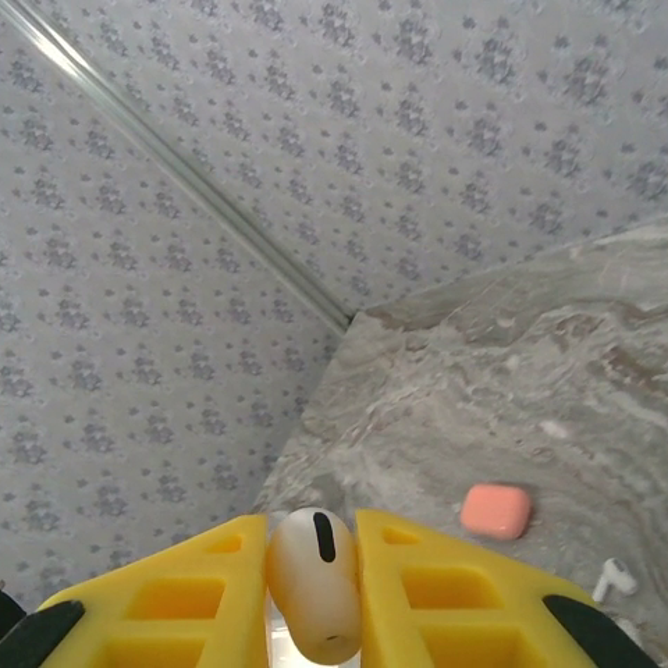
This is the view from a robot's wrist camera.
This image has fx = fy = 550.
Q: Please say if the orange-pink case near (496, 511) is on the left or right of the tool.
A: right
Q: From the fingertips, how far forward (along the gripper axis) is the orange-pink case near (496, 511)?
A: 27.3 centimetres
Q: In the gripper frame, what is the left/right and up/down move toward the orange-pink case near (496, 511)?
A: right: 15.7 centimetres / down: 25.2 centimetres
